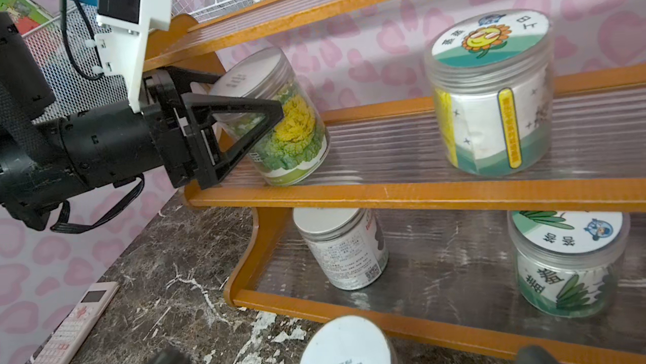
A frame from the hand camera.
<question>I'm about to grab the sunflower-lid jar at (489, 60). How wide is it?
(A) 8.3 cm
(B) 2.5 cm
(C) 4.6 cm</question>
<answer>(A)</answer>
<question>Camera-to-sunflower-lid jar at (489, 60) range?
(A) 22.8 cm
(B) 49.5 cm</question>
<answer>(A)</answer>
